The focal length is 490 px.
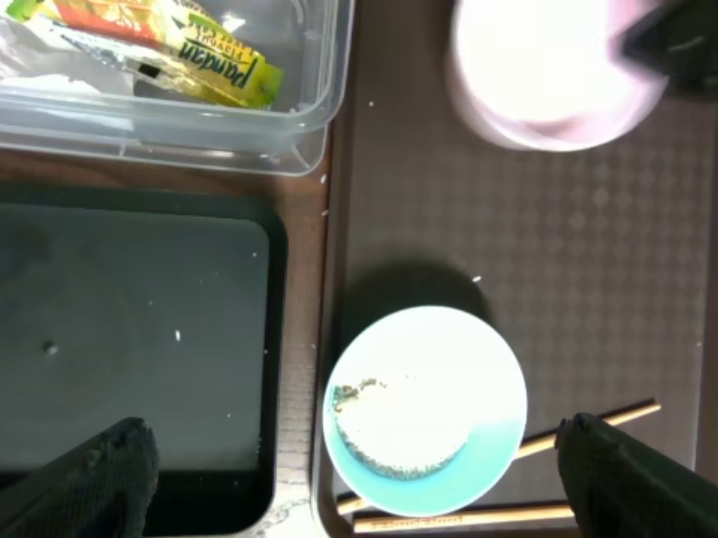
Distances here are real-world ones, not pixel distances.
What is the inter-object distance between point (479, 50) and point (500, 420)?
0.24m

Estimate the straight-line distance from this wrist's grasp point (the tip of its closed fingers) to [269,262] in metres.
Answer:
0.22

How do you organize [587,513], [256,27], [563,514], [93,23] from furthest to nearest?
[563,514]
[256,27]
[93,23]
[587,513]

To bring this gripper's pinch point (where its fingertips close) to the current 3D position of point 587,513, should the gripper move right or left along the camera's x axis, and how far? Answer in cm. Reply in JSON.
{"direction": "right", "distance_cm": 4.2}

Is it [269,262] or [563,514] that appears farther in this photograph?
[563,514]

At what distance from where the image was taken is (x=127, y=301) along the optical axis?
29.0 centimetres

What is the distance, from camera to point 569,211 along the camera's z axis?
34.2 cm

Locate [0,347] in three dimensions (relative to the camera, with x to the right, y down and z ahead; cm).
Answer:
(-20.8, 4.6, 27.8)

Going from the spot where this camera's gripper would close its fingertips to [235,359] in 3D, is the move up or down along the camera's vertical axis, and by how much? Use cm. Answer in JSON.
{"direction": "down", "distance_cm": 2.2}

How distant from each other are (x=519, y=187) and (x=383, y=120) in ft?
0.34

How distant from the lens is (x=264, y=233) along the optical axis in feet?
1.00

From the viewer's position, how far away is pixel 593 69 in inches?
12.09

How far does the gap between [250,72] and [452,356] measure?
0.701 feet

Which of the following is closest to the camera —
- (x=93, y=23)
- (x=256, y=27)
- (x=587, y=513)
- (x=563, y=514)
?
(x=587, y=513)

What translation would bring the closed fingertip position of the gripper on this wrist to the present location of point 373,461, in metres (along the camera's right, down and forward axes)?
(0.011, 0.086, 0.208)

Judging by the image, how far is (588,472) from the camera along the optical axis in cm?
8.4

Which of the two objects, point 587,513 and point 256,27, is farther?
point 256,27

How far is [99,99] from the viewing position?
0.20m

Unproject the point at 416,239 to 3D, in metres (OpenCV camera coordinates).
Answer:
(0.038, -0.019, 0.322)

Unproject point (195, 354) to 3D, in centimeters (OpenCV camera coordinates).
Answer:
(-10.1, 5.3, 29.7)

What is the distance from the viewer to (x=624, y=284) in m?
0.35

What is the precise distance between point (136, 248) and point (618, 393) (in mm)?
341

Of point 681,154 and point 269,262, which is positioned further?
point 681,154

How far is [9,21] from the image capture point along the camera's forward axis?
242 mm

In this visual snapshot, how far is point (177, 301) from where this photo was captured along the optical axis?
0.29 meters

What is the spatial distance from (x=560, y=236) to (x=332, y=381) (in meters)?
0.19

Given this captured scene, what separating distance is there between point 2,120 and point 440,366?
290mm
